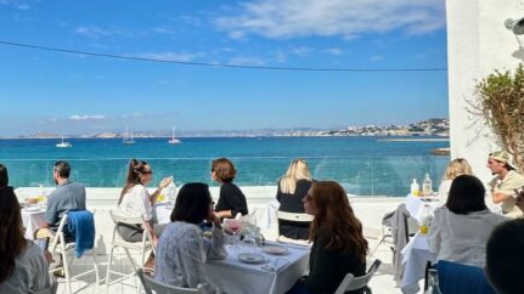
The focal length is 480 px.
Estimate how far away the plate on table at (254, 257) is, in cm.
309.0
